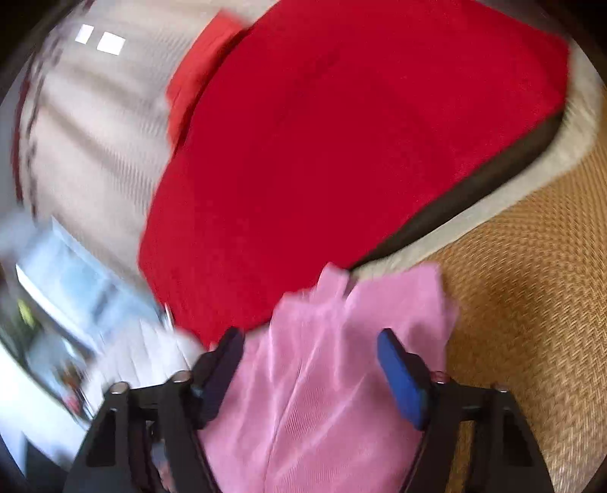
(1) Of the spot at pixel (365, 199) and the spot at pixel (419, 179), which one is farther from the camera? Answer in a sentence.
Solution: In this photo, of the spot at pixel (419, 179) and the spot at pixel (365, 199), the more distant one is the spot at pixel (365, 199).
(2) Quick one: depth of the spot at pixel (230, 292) (inches)? Answer in a sentence.
Solution: The spot at pixel (230, 292) sits 23.0 inches from the camera.
(3) Judging by depth only, is the spot at pixel (192, 119) nearer to the viewer than the spot at pixel (312, 123)? (yes/no)
Solution: no
(4) Report the point-to-point distance between the spot at pixel (192, 119) and the spot at pixel (309, 273). [inches] Answer in a sentence.
Solution: The distance separating the spot at pixel (192, 119) and the spot at pixel (309, 273) is roughly 20.0 inches.
(5) Using depth, how far is the spot at pixel (365, 199) from the spot at pixel (470, 176) (inches)? Answer in a sentence.
Solution: As the crow flies, the spot at pixel (365, 199) to the spot at pixel (470, 176) is 6.9 inches.
(6) The spot at pixel (309, 273) and the spot at pixel (470, 176): which one is nearer to the camera? Answer in a sentence.
Solution: The spot at pixel (309, 273) and the spot at pixel (470, 176) differ in depth, and the closer of them is the spot at pixel (470, 176).
